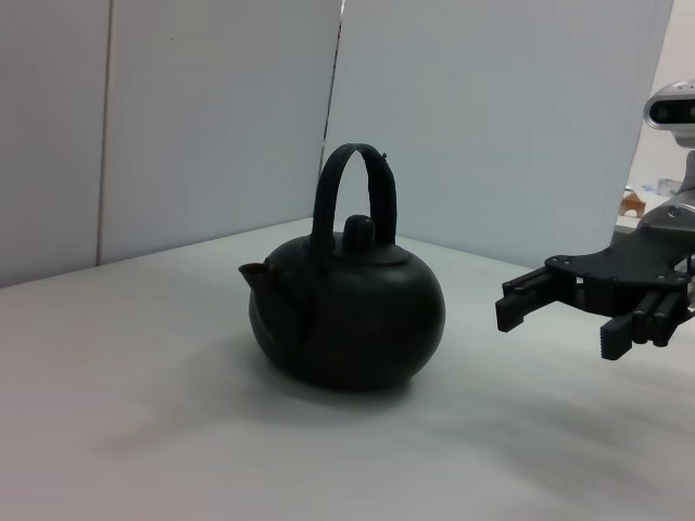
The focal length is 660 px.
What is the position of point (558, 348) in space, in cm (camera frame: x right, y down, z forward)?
(18.6, 7.3, 56.7)

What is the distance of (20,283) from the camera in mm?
544

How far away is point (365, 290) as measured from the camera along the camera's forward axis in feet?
1.33

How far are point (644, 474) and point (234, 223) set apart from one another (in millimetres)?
529

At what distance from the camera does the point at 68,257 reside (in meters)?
0.58

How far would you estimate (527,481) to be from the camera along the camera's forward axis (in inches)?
14.18

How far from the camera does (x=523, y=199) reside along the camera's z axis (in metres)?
0.84

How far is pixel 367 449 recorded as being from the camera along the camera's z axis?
1.204 feet

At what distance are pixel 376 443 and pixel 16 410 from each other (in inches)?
7.69

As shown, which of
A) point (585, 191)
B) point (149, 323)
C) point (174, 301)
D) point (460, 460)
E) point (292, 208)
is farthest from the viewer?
point (292, 208)

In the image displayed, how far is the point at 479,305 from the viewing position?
0.66 m

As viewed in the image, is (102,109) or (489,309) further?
(489,309)

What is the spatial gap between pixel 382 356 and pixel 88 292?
0.27 metres

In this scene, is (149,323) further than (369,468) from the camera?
Yes

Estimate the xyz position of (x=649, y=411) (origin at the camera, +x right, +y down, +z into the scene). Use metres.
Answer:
(0.218, 0.105, 0.470)

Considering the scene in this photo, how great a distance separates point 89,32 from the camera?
0.54 metres

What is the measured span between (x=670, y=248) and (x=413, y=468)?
0.21 meters

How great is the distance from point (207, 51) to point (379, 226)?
315mm

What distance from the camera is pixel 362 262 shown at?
42.0cm

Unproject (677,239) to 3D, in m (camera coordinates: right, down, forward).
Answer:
(0.206, -0.015, 0.408)

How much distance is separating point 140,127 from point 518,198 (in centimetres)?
47.0

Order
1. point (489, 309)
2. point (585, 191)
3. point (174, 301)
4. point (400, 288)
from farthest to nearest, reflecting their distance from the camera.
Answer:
point (585, 191) → point (489, 309) → point (174, 301) → point (400, 288)

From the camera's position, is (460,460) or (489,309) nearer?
(460,460)
